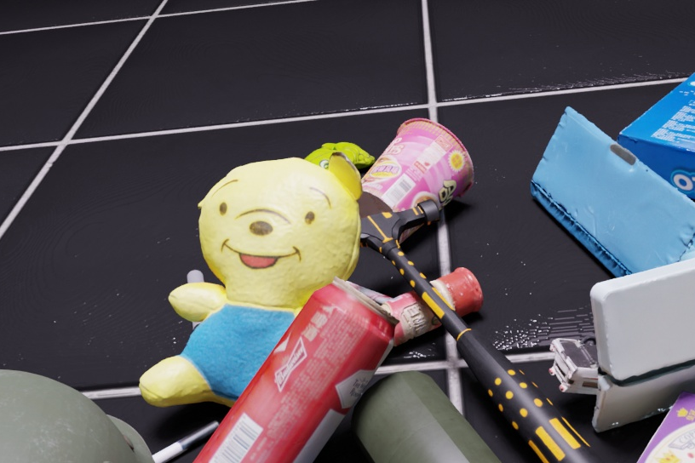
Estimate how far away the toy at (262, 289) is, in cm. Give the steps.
Edges: (303, 159), (220, 404)
Actual span ≈ 20.4 cm
Span in the image = √((303 − 220)² + (404 − 159)²) = 259 px
Focal length ≈ 780 px
Depth = focal length × actual span / span in the image = 780 × 20.4 / 259 = 61.4 cm
